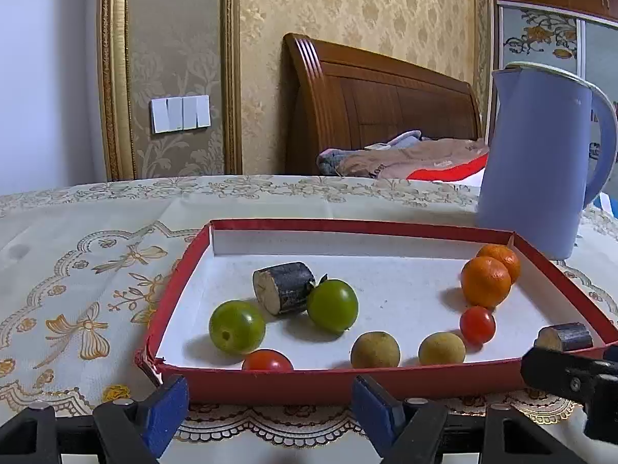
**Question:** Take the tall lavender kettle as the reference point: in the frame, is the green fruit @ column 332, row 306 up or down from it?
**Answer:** Down

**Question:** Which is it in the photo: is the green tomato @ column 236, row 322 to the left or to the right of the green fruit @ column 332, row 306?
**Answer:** Left

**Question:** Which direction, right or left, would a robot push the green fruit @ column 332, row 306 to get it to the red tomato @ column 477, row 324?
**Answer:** Right

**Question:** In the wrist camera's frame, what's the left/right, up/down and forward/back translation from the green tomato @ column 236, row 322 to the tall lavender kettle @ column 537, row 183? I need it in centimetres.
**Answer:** 33.6 cm to the right / 14.4 cm up / 13.3 cm forward

